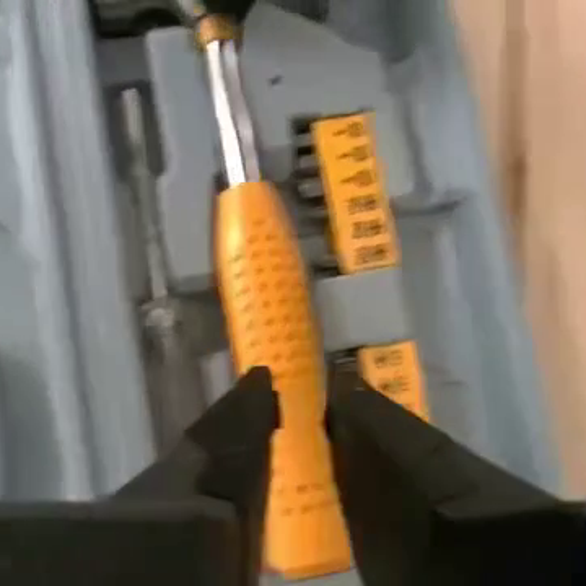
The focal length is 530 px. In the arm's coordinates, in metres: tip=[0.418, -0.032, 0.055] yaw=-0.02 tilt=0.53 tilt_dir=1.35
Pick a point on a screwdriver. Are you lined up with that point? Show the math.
Screwdriver: at (174, 375)
Where the gripper would land: (262, 389)
Offset right in the image ≈ -0.027 m
Offset up in the image ≈ 0.004 m
Image right, in the arm's axes = (cos(yaw), sin(yaw)) = (cos(-0.02), sin(-0.02)) = (1.000, -0.020)
Image up, in the arm's axes = (-sin(yaw), cos(yaw)) = (0.020, 1.000)
Move = offset right × image right + offset up × image up = -0.027 × (1.000, -0.020) + 0.004 × (0.020, 1.000) = (-0.027, 0.005) m
Target = tip + move = (0.418, -0.032) + (-0.027, 0.005) = (0.391, -0.027) m
Length of the move = √((-0.027)² + 0.005²) = 0.027 m
Lined up (within 0.02 m)? 0.027 ≥ 0.02, so no
